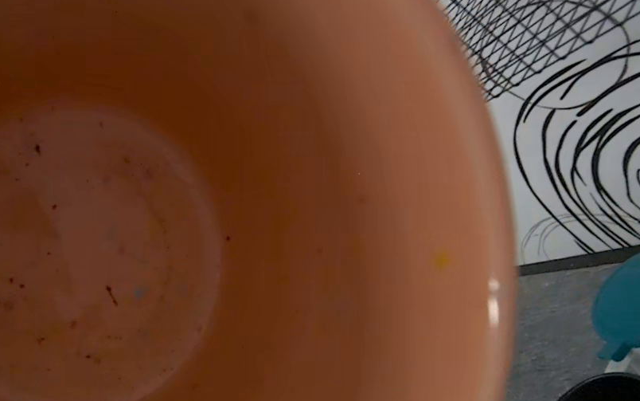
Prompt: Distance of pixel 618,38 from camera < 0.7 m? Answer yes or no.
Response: yes

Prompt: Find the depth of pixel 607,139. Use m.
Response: 0.600 m

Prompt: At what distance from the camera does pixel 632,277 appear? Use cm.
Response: 48.6 cm

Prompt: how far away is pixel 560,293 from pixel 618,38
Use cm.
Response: 27.2 cm

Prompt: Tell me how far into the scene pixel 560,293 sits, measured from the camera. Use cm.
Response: 67.8 cm

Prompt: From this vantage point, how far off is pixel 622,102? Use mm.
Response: 564 mm

